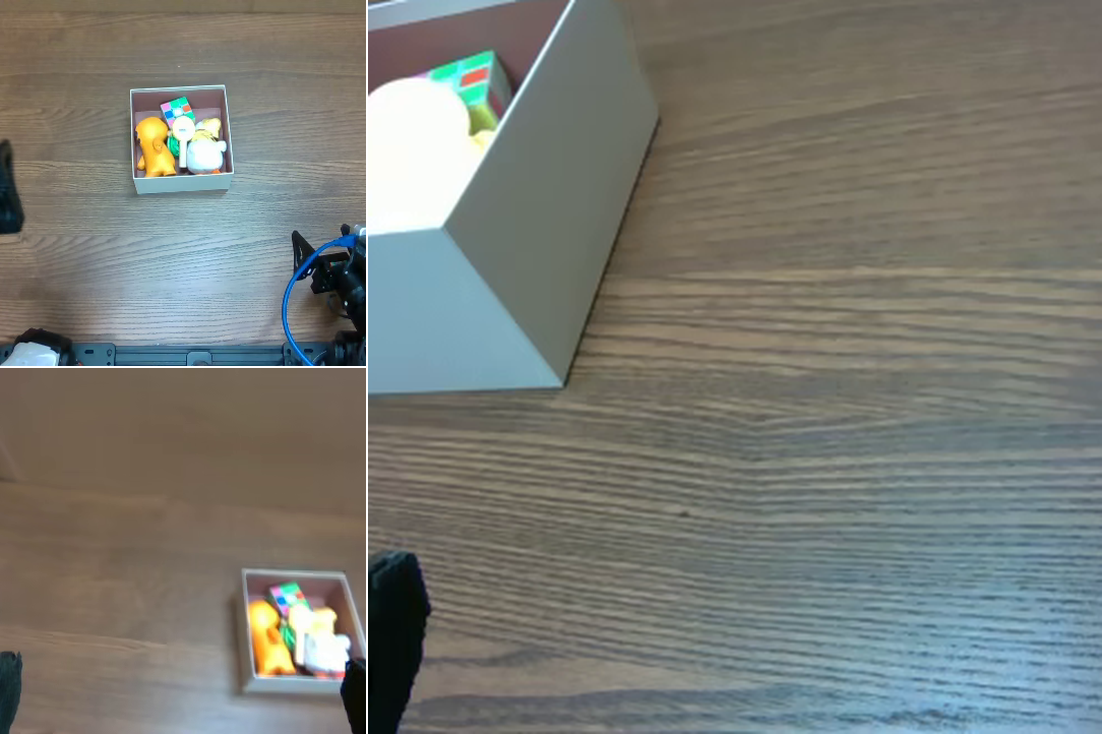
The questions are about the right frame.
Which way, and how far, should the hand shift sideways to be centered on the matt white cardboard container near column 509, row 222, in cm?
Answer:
Around 9.2 cm to the left.
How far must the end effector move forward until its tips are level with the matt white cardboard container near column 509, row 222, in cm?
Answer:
18.3 cm or so.
